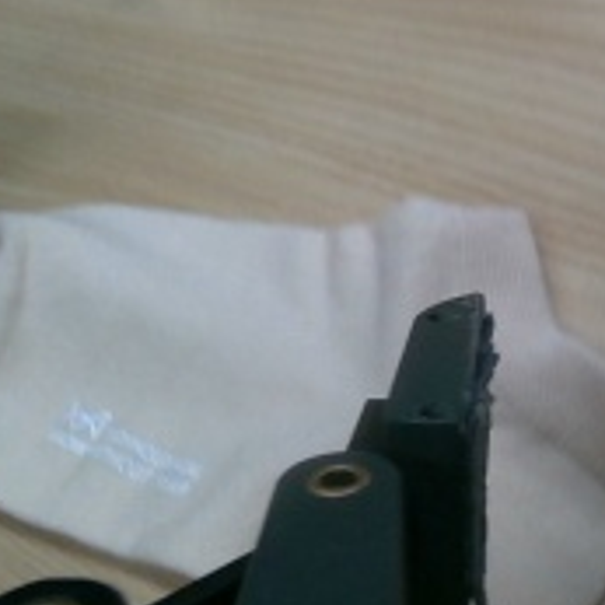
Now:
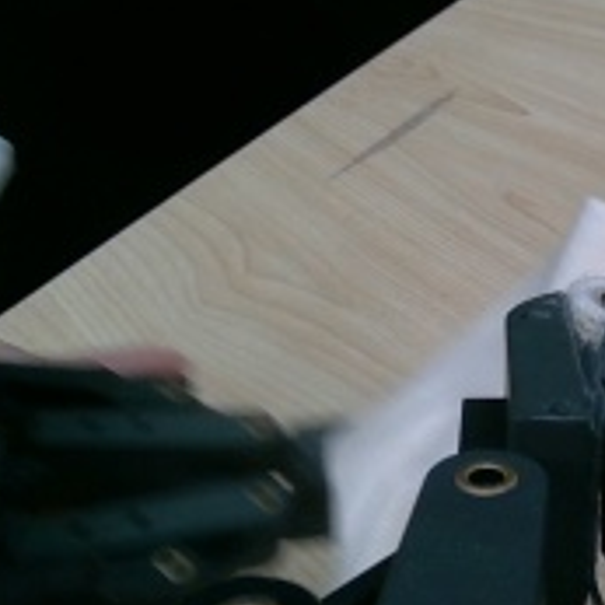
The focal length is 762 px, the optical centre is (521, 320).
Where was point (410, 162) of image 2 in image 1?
out of view
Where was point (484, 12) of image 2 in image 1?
out of view
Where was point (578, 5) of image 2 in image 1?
out of view
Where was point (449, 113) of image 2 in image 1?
out of view
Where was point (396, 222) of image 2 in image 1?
out of view
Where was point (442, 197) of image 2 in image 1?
out of view
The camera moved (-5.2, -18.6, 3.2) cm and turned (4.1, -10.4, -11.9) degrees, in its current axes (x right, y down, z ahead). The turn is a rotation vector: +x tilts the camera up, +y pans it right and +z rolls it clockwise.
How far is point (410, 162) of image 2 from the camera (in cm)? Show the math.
Match in image 1: out of view, so can't triangulate
Depth by eye ≈ 39.7 cm
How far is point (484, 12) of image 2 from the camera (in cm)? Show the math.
Match in image 1: out of view, so can't triangulate
Depth by eye ≈ 48.3 cm
